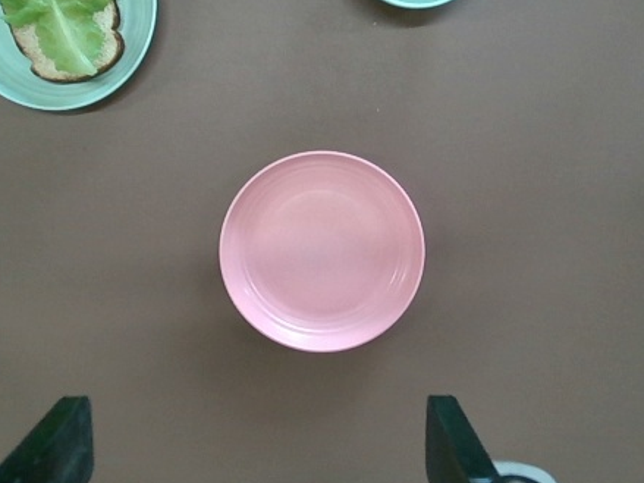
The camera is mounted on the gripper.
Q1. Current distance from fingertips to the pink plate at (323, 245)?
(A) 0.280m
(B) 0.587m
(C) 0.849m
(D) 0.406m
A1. (D)

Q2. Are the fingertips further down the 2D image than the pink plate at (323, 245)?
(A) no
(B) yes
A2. (B)

